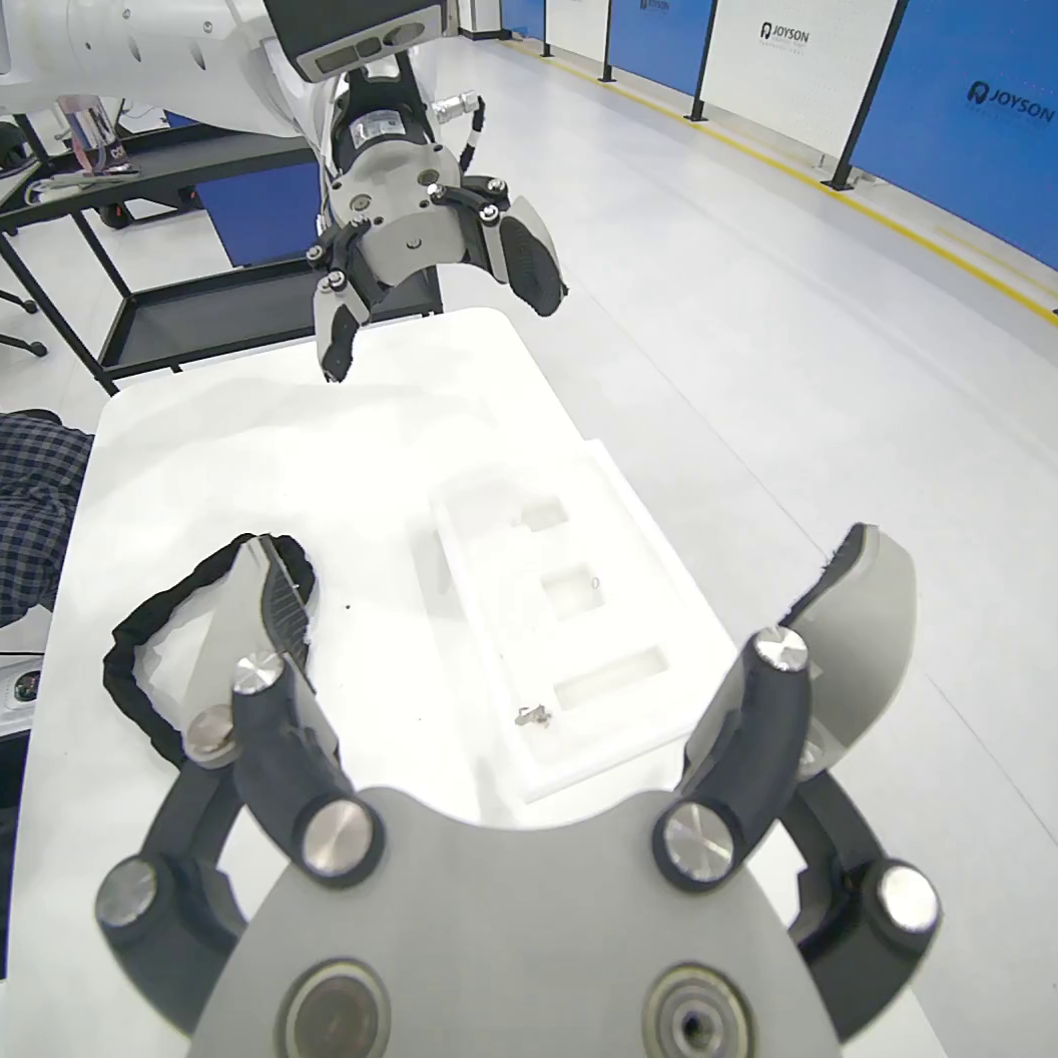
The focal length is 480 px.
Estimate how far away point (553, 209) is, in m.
2.374
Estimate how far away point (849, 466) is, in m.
1.373
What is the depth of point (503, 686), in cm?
38.4
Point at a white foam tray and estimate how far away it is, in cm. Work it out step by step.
Location: (588, 622)
Opposite edges: (547, 463), (633, 756)
Size in the image = sqrt((633 - 547)^2 + (756 - 463)^2) = 305 px
Actual size: about 29.2 cm
Distance = focal length * actual size / size in the image = 480 * 29.2 / 305 = 46.0 cm
